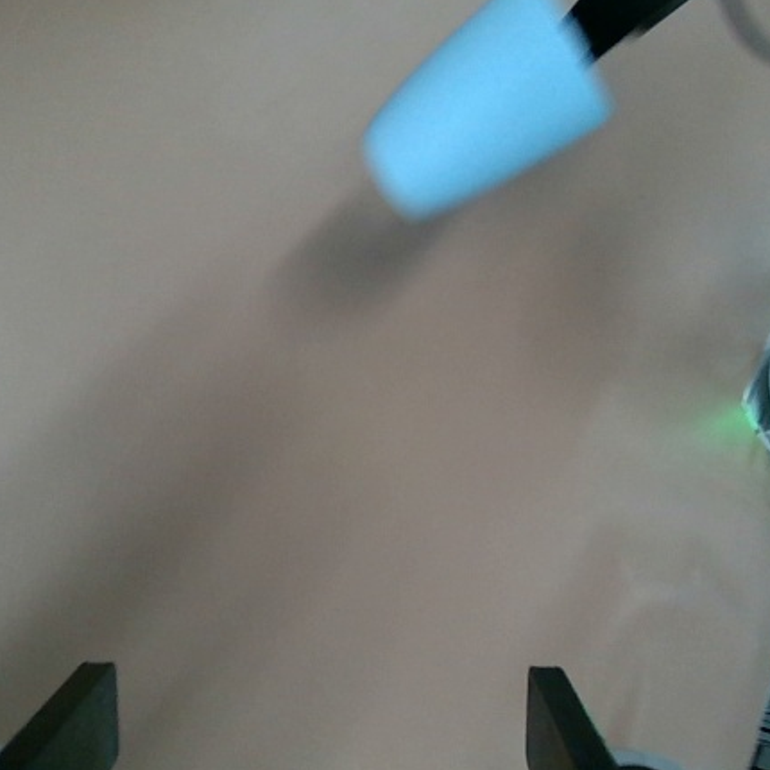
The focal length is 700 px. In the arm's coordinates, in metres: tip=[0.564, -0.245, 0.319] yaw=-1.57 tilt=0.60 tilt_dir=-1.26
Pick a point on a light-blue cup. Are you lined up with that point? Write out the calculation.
Light-blue cup: pixel (509, 90)
Where the gripper would land if lowered straight down: (70, 556)
Error right in the image ≈ 0.169 m
Error up in the image ≈ 0.247 m
Image right, in the arm's axes = (cos(yaw), sin(yaw)) = (cos(-1.57), sin(-1.57)) = (0.001, -1.000)
Image up, in the arm's axes = (-sin(yaw), cos(yaw)) = (1.000, 0.001)
Move = error right * image right + error up * image up = 0.169 * (0.001, -1.000) + 0.247 * (1.000, 0.001) = (0.247, -0.169) m
New position = tip + move = (0.564, -0.245) + (0.247, -0.169) = (0.811, -0.414) m
Distance to move = sqrt(0.247^2 + (-0.169)^2) = 0.299 m
Lined up (within 0.02 m)? 0.299 >= 0.02, so no
